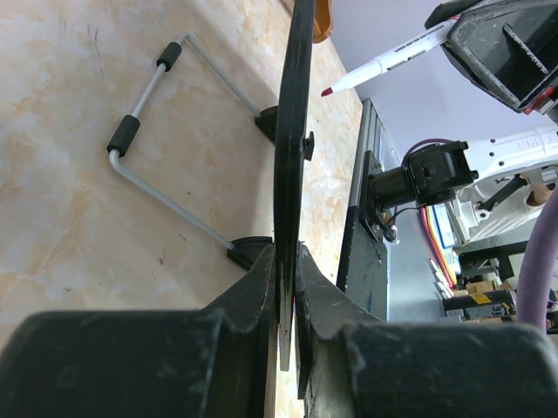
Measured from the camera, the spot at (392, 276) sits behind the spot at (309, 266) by 457 mm.
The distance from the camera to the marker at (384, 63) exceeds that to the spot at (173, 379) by 150 mm.
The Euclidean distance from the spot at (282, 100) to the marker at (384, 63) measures 138 mm.
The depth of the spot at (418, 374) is 31 mm.
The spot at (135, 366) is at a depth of 32 mm.
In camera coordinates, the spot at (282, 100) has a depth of 70 mm.
